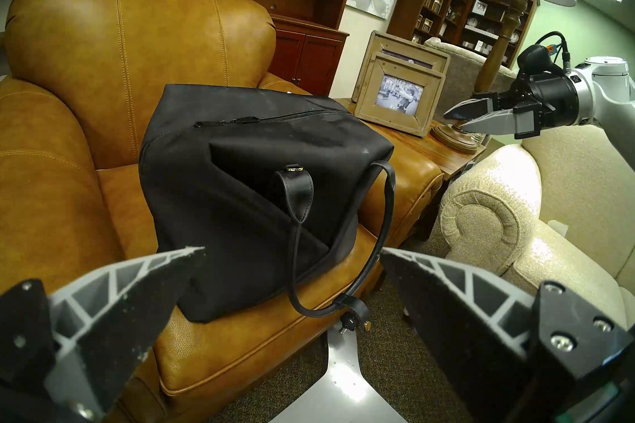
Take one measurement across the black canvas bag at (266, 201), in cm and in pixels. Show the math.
True size ≈ 33.2 cm
Endpoints: (266, 299), (267, 90)
Size in the image = sqrt((267 - 266)^2 + (299 - 90)^2) = 209 px
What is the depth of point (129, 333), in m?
0.069
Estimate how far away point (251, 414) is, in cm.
63.9
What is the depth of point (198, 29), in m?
0.732
